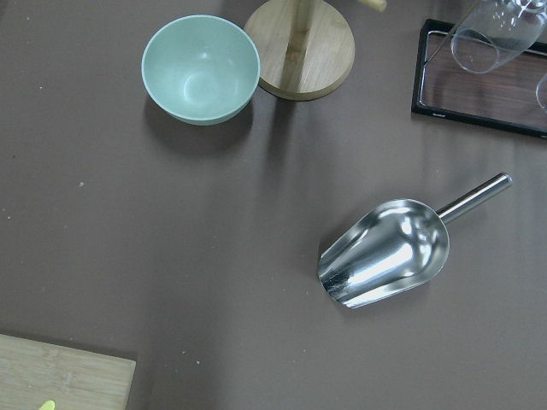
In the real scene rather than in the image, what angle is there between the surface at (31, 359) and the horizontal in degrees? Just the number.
1
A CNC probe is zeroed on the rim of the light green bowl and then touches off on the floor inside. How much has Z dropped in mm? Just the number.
47
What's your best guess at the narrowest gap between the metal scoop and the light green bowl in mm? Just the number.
180
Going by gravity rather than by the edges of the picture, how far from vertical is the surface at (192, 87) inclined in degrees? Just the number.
83
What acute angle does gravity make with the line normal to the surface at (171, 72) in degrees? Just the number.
46
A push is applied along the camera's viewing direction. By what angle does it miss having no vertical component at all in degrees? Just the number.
77
